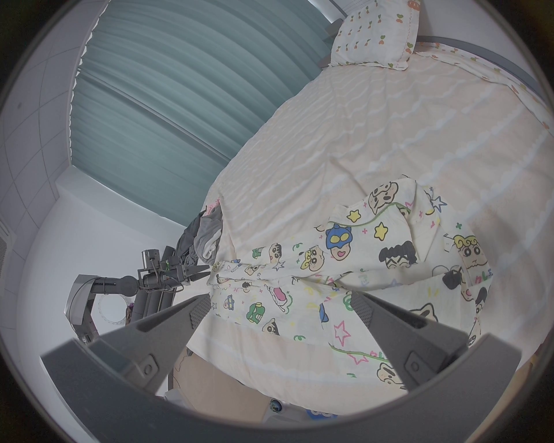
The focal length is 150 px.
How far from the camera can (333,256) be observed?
0.199 metres

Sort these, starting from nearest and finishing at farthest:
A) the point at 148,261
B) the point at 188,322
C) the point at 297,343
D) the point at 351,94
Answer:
1. the point at 188,322
2. the point at 297,343
3. the point at 148,261
4. the point at 351,94

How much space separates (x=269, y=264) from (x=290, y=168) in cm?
29.0

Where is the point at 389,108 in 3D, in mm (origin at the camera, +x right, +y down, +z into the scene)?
(256, -258, 233)

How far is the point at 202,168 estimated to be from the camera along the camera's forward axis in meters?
1.658

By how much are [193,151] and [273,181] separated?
1514 millimetres

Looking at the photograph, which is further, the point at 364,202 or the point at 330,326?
the point at 364,202

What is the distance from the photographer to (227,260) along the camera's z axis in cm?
48.3

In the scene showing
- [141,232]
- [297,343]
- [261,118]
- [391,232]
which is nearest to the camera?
[391,232]

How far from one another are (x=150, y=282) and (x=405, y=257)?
1.753 ft

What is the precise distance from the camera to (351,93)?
0.372m

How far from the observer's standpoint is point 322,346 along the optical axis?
0.169 metres

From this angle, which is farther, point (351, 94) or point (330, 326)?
point (351, 94)

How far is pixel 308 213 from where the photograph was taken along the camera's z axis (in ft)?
0.991

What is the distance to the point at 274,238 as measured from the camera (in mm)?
352

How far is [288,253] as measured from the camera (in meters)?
0.285

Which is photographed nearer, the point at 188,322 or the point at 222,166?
the point at 188,322

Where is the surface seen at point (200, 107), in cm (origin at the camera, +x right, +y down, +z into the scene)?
(-74.1, -110.7, 112.8)

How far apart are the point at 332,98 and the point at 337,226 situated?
0.541m

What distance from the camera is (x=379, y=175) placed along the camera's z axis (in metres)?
0.214

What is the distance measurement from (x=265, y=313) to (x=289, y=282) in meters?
0.088

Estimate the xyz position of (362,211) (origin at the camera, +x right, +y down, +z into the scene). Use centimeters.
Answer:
(12.9, -1.6, 20.5)

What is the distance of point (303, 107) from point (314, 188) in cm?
58.3
